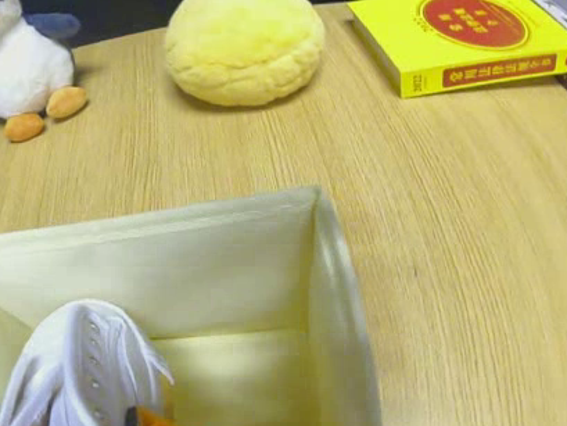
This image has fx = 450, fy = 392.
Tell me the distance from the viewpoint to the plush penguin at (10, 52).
approx. 15.4in
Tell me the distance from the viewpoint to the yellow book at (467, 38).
approx. 18.0in
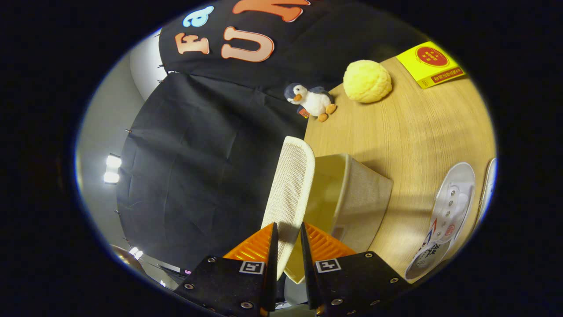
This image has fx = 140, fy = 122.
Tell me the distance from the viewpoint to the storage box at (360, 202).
approx. 7.5in
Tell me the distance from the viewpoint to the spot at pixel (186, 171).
approx. 31.0in
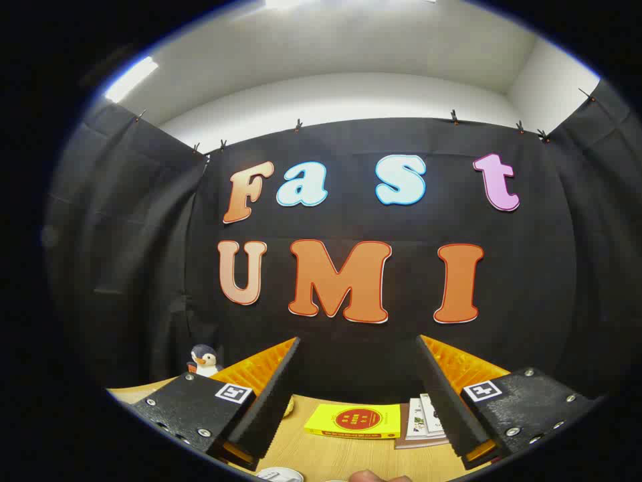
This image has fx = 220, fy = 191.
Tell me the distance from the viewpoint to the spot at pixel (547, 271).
approx. 18.2in
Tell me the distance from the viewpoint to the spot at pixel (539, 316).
approx. 17.1in
